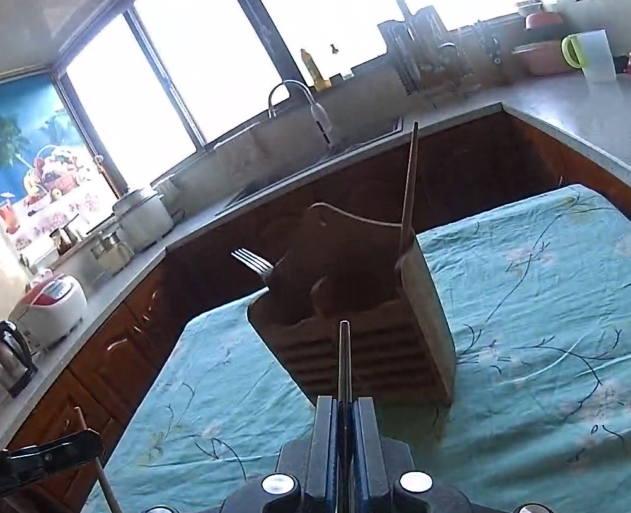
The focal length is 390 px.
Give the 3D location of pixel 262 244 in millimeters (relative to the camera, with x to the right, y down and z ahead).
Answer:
(-203, -48, 1485)

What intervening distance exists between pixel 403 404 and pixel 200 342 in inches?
17.50

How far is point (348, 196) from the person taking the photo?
1.329m

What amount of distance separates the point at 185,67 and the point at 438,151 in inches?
60.84

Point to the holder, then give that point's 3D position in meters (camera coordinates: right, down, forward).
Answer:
(364, 341), at (0.038, 0.066, 0.298)

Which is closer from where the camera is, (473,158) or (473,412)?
(473,412)

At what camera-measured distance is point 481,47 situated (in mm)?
1299

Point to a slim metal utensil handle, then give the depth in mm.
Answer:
(345, 366), 137 mm

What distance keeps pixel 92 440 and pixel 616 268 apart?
489 millimetres

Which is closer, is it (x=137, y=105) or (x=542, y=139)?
(x=542, y=139)

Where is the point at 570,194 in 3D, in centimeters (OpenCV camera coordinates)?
(37.4, -10.4, 48.3)

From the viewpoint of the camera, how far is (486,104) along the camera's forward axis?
1.086 meters

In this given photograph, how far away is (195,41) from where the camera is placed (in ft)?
6.091

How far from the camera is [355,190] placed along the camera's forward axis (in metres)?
1.313

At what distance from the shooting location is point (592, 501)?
0.161 metres

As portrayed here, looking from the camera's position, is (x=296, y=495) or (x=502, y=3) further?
(x=502, y=3)

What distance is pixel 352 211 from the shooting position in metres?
1.351

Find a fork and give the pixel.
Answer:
(253, 262)

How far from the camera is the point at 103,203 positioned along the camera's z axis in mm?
2169

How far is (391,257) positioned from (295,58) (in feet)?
5.905
